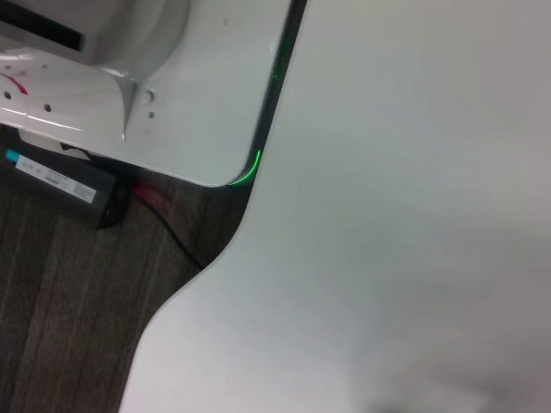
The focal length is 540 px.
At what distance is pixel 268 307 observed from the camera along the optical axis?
0.20 metres

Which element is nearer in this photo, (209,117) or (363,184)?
(363,184)

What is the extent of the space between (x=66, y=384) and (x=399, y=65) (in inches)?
39.17

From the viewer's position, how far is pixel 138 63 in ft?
2.12

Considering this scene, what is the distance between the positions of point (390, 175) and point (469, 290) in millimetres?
47

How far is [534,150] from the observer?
0.18m

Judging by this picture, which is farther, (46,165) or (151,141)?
(46,165)

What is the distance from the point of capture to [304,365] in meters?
0.20

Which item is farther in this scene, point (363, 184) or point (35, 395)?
point (35, 395)

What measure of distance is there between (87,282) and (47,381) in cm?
20.5

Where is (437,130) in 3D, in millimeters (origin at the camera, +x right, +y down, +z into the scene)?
(54, -25, 182)

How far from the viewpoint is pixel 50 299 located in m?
0.99

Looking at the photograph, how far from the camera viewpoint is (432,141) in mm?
183

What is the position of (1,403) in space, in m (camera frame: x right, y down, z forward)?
(-0.508, 0.365, 1.029)

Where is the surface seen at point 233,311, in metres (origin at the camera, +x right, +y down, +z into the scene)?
(-0.015, 0.038, 0.197)

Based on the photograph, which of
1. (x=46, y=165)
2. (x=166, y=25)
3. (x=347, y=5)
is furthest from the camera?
(x=46, y=165)

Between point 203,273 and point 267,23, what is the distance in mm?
508

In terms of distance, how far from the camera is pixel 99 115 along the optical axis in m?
0.69

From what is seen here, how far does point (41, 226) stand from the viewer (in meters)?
0.98

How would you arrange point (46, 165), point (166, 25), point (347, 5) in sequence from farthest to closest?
point (46, 165), point (166, 25), point (347, 5)

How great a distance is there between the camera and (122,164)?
915 millimetres

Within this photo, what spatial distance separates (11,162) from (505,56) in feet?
2.90

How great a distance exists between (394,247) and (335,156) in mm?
38
